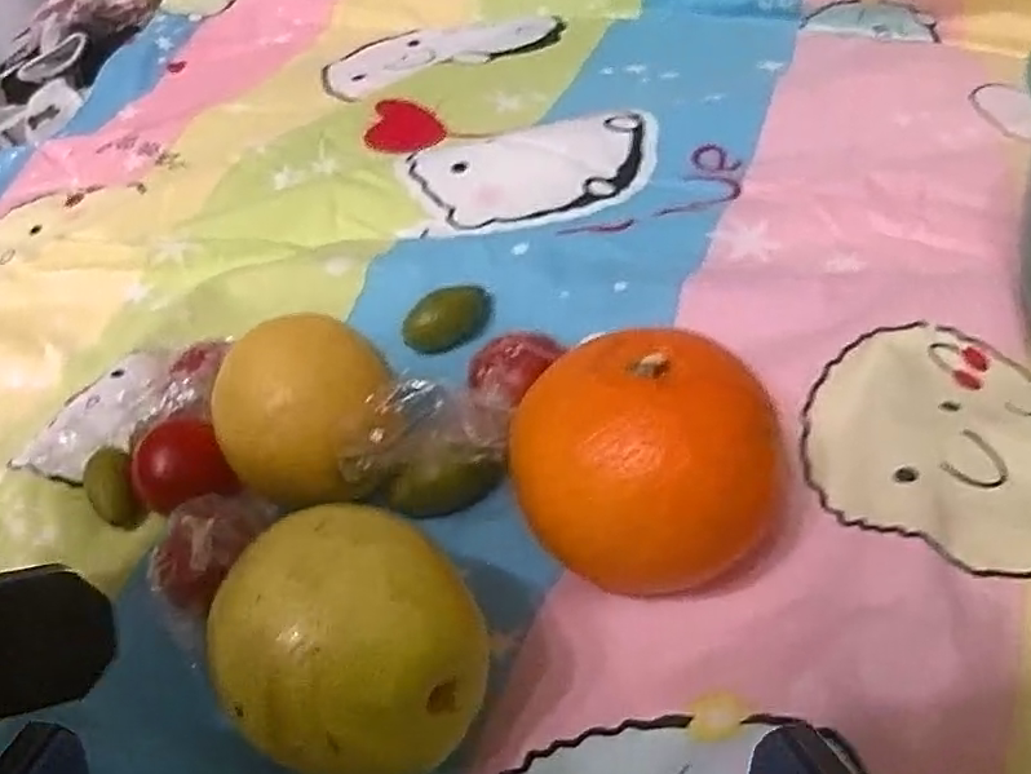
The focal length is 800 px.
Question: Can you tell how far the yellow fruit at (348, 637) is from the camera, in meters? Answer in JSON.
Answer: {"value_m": 0.140}

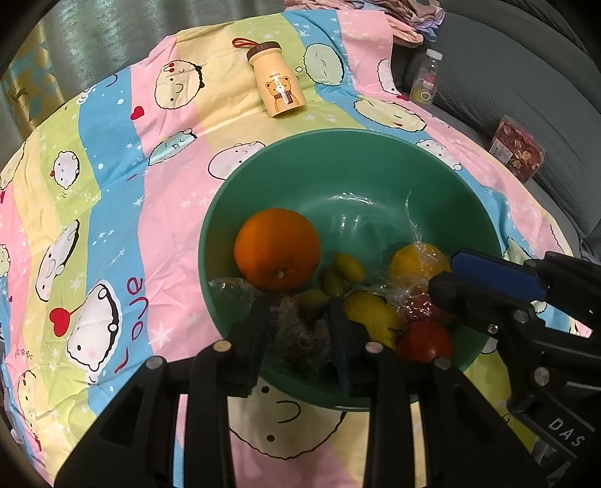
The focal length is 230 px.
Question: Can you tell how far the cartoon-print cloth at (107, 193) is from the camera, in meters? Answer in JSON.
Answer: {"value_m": 0.300}

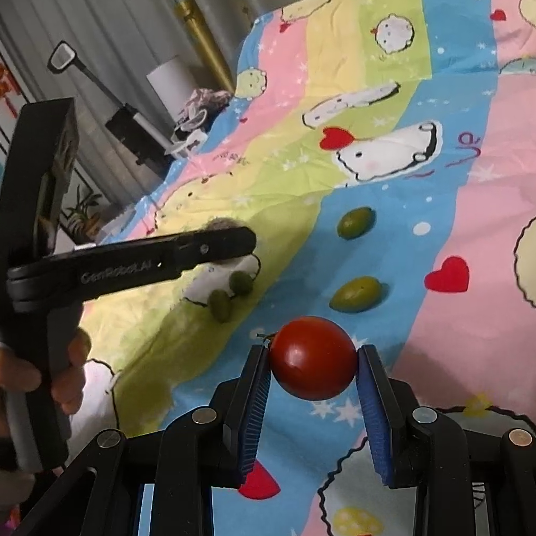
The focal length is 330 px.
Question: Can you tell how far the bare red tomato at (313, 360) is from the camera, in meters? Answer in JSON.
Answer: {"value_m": 0.110}

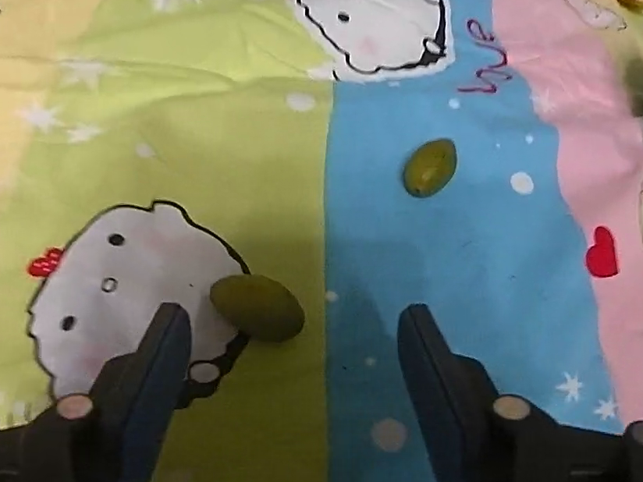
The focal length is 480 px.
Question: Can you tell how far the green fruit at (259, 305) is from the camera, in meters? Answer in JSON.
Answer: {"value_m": 0.139}

